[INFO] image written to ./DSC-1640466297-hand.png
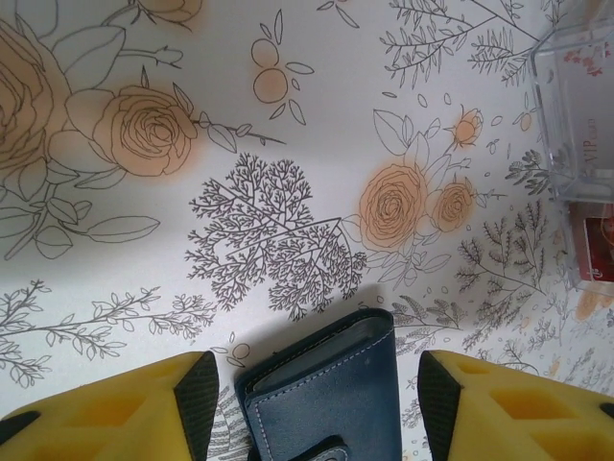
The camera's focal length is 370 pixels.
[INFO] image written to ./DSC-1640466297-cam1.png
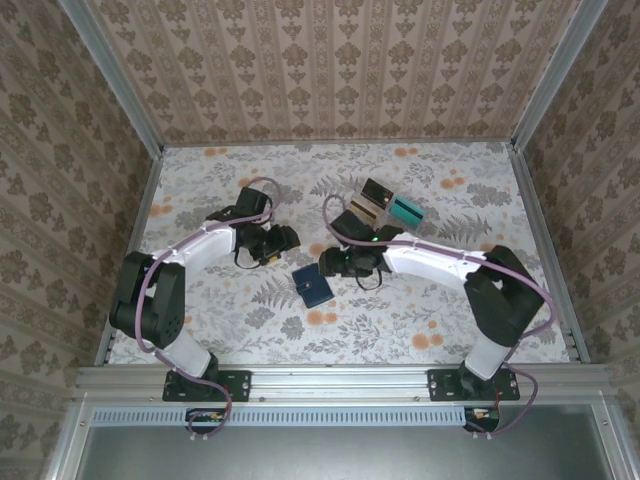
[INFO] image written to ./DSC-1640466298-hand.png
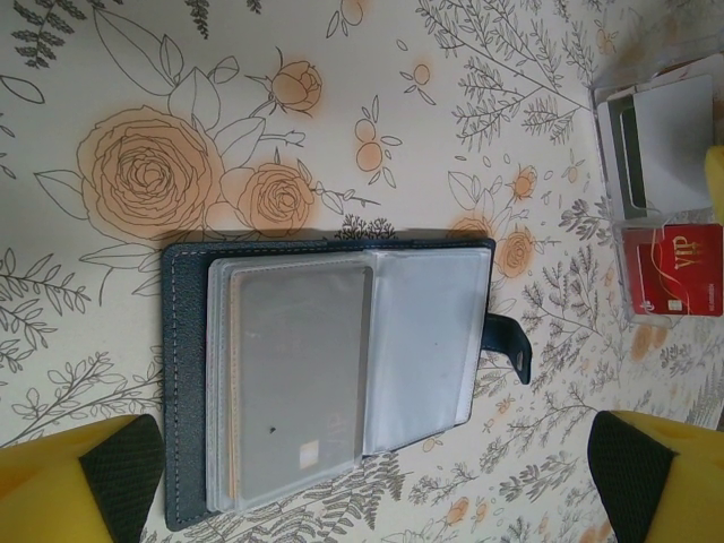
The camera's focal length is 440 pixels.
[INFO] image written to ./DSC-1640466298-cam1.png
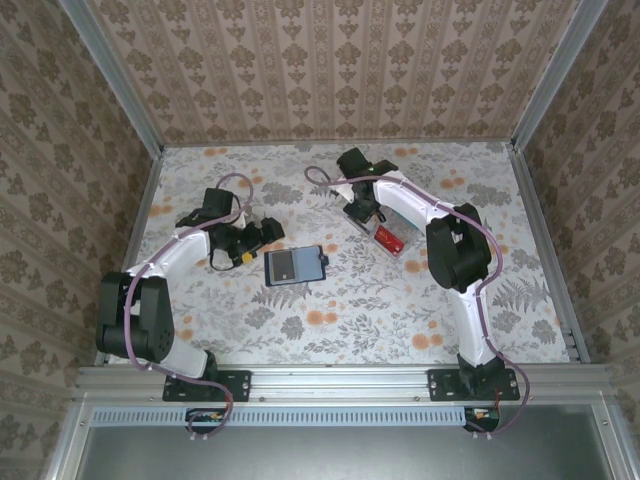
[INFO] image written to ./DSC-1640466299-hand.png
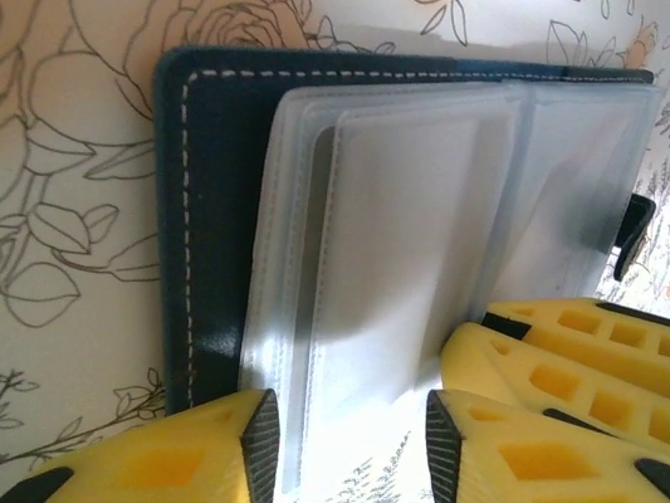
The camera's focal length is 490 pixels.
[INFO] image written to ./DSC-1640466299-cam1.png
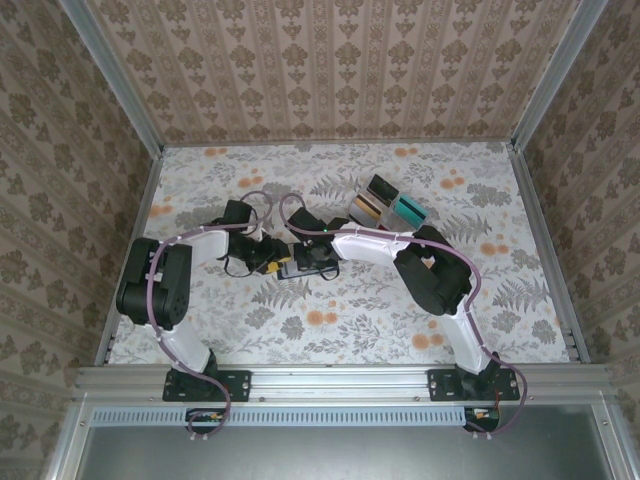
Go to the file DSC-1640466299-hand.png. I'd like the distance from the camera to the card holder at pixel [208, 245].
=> The camera is 7.3 centimetres from the card holder at pixel [208, 245].
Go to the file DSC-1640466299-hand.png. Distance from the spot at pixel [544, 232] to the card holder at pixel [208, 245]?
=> It's about 10.1 centimetres.
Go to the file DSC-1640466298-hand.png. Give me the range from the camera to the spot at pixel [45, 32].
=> The depth is 11.0 centimetres.
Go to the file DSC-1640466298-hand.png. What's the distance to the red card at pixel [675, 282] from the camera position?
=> I'd say 31.7 centimetres.
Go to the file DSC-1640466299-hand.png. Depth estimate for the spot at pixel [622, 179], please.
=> 14.9 centimetres from the camera.
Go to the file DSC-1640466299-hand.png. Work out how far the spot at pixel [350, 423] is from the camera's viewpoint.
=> 11.7 centimetres or so.
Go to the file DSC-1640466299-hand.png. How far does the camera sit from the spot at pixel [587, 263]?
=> That's 16.5 centimetres.
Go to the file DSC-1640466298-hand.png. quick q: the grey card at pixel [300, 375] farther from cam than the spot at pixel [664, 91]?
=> Nope
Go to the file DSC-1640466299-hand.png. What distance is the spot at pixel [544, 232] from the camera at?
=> The camera is 13.7 centimetres from the spot at pixel [544, 232].
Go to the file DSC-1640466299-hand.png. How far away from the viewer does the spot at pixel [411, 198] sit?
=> Somewhere near 9.2 centimetres.
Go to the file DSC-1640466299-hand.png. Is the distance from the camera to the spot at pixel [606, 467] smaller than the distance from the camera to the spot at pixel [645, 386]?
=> Yep
